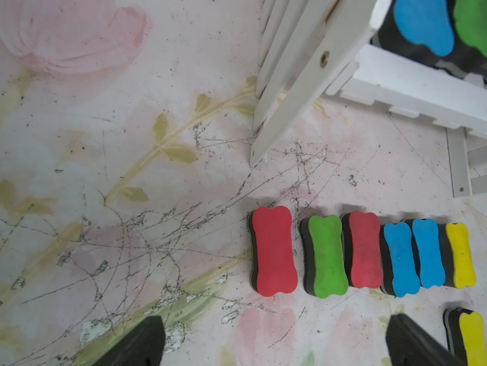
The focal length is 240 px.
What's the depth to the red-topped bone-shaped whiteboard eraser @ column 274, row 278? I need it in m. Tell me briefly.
Roughly 0.203 metres from the viewpoint.
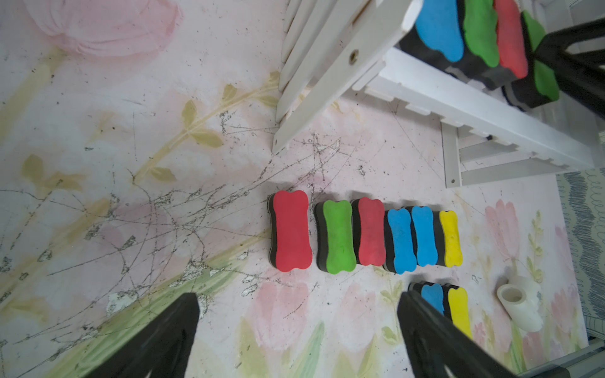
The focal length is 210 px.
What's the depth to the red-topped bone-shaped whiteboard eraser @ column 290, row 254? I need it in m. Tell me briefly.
Roughly 0.201 metres from the viewpoint.
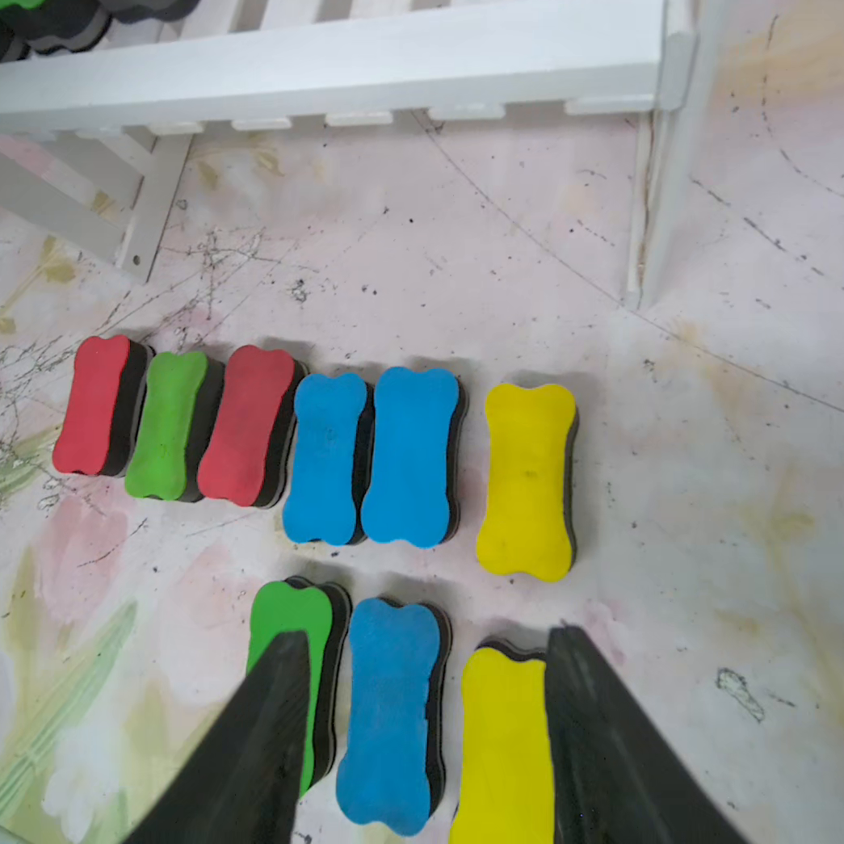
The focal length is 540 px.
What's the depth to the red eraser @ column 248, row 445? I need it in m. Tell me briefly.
Roughly 0.258 metres from the viewpoint.
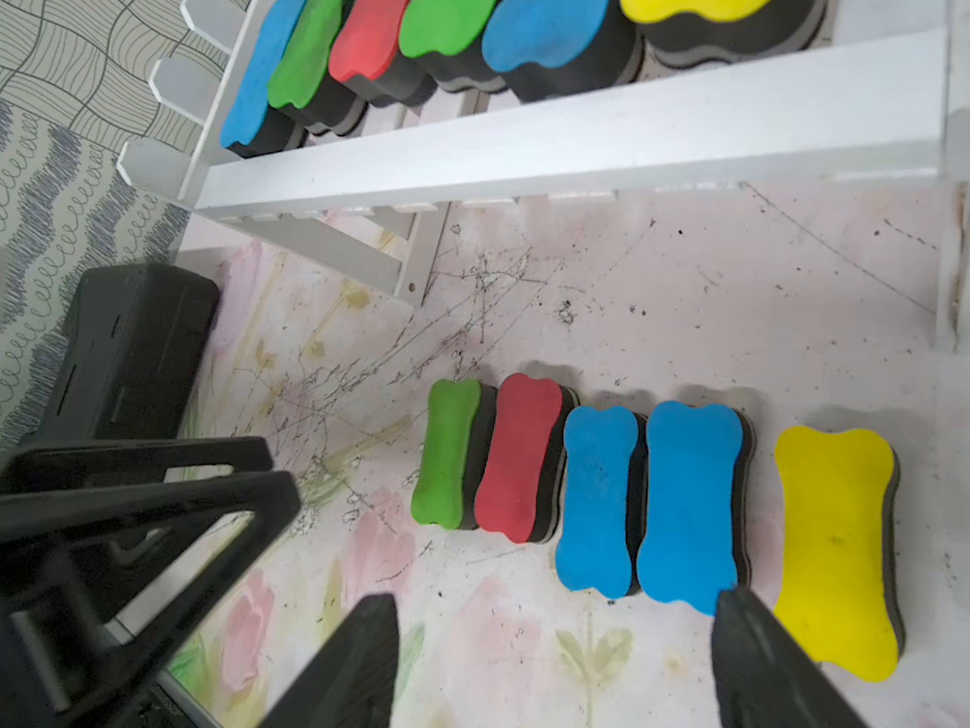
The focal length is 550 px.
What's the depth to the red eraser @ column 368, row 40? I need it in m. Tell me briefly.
Roughly 0.179 metres from the viewpoint.
